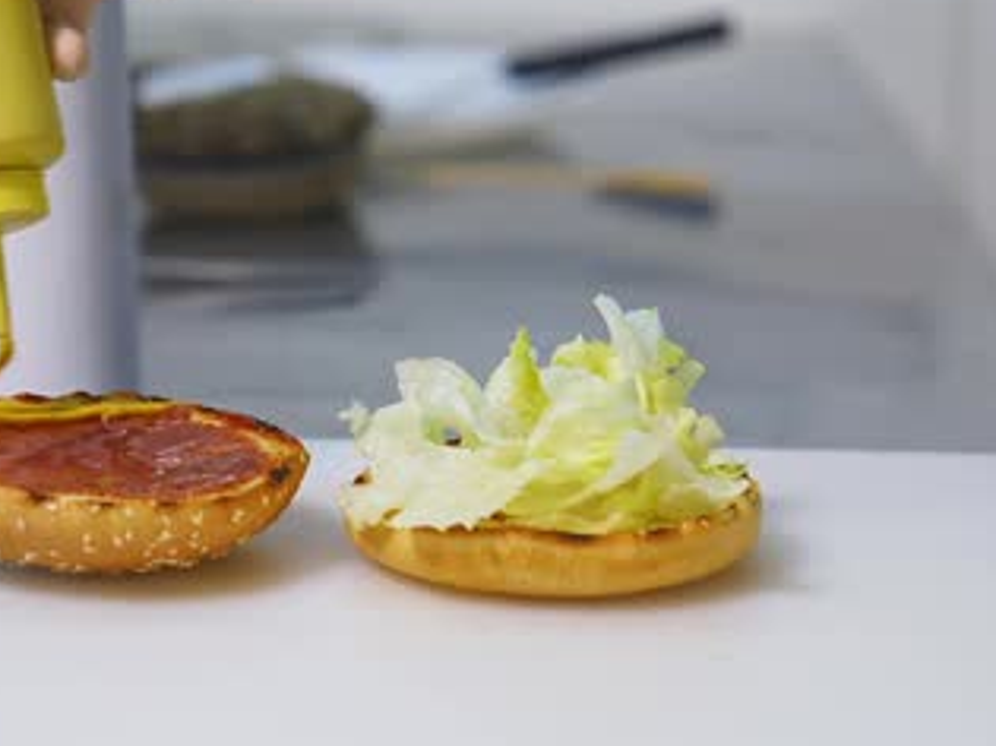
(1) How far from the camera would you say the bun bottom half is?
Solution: 41.5 inches
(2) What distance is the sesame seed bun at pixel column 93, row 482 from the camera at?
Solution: 42.9 inches
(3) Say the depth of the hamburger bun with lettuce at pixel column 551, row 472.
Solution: 42.1 inches
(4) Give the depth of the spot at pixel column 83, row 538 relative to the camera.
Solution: 41.9 inches
